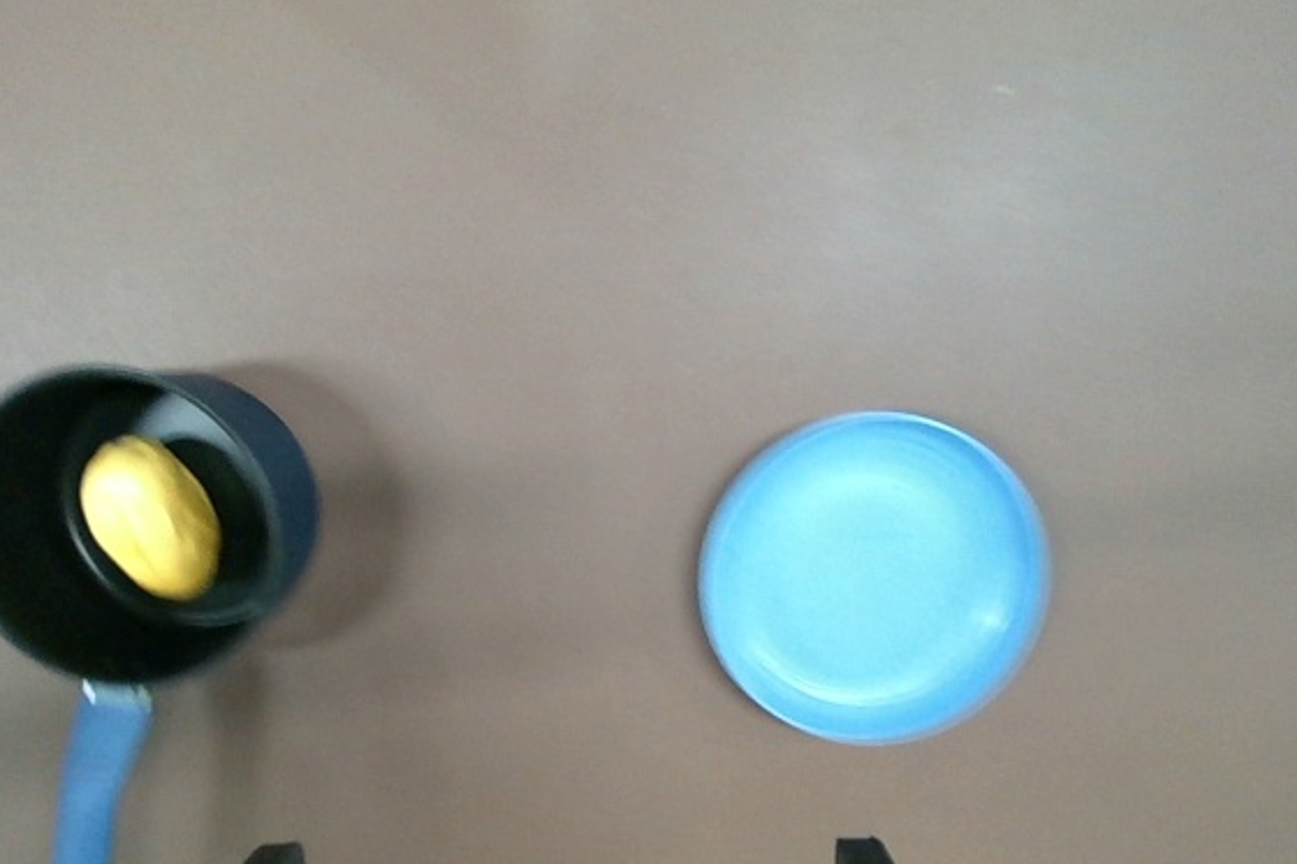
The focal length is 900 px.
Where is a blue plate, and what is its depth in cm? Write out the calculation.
Location: (874, 552)
Edges: (700, 577), (1048, 577)
Size in the image = 1048 − 700 = 348 px
Actual size ≈ 20.2 cm
Depth = focal length × actual size ÷ size in the image = 900 × 20.2 ÷ 348 = 52.2 cm
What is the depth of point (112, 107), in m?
0.49
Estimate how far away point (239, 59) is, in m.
0.49
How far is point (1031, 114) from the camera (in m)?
0.49
